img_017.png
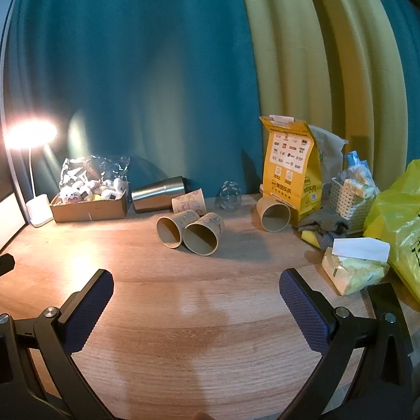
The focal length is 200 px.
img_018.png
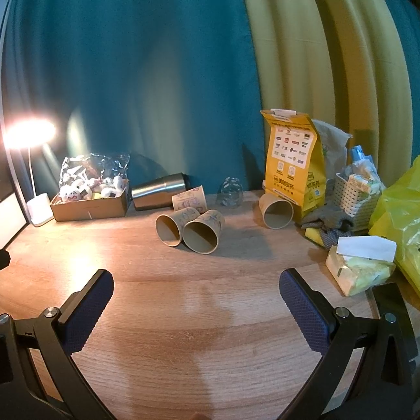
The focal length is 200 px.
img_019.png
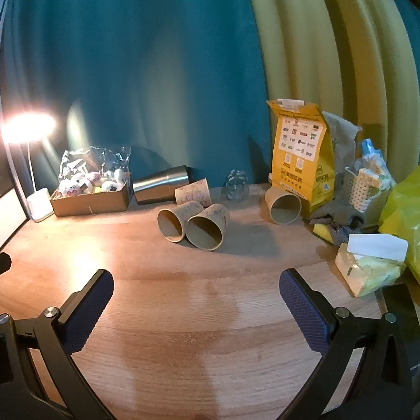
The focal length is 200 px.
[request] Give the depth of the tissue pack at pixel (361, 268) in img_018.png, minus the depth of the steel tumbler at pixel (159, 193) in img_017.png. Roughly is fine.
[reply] -32 cm
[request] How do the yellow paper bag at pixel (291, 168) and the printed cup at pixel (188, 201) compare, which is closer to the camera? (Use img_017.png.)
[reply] The yellow paper bag
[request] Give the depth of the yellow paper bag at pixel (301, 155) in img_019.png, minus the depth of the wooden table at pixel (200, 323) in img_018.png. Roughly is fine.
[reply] 12 cm
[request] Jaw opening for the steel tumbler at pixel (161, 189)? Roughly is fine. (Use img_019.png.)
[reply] 8 cm
